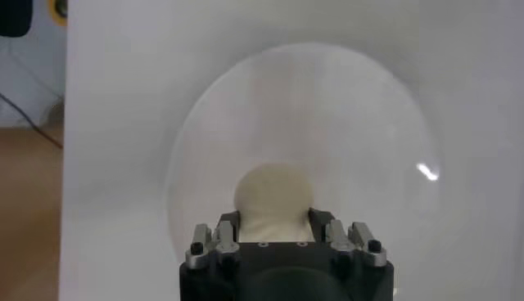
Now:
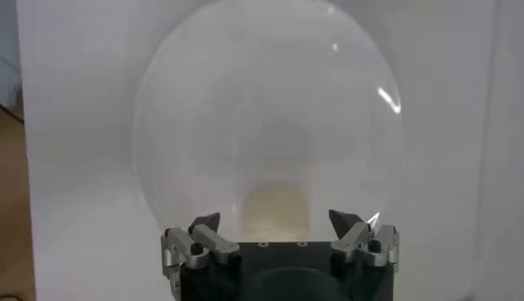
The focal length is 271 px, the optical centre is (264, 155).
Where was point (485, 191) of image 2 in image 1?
out of view
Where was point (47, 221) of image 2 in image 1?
[76, 266]
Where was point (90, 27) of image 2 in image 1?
[131, 77]
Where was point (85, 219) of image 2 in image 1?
[112, 265]
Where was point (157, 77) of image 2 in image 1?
[193, 128]
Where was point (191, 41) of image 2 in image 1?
[228, 92]
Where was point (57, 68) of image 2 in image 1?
[98, 116]
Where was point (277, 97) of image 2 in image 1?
[309, 146]
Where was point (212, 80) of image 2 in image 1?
[246, 129]
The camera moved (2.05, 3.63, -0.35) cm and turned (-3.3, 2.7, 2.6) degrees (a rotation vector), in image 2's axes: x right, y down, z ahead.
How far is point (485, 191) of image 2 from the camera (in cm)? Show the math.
Match in image 1: out of view, so can't triangulate
Depth by eye ≈ 42.6 cm
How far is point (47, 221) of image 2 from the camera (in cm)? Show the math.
Match in image 1: (76, 266)
Lens distortion: small
Without the rotation = (76, 266) rotated by (3.3, -2.7, -2.6) degrees = (66, 260)
Parallax in y = 260 - 221 = 39 px
Pixels from centre = 260 - 155 = 105 px
Depth = (focal length * move down - pixels from centre * move ahead) / parallax = (271 * 3.63 - 105 * (-0.35)) / 39 = (983.73 - (-36.75)) / 39 = 1020.48 / 39 = 26.2 cm
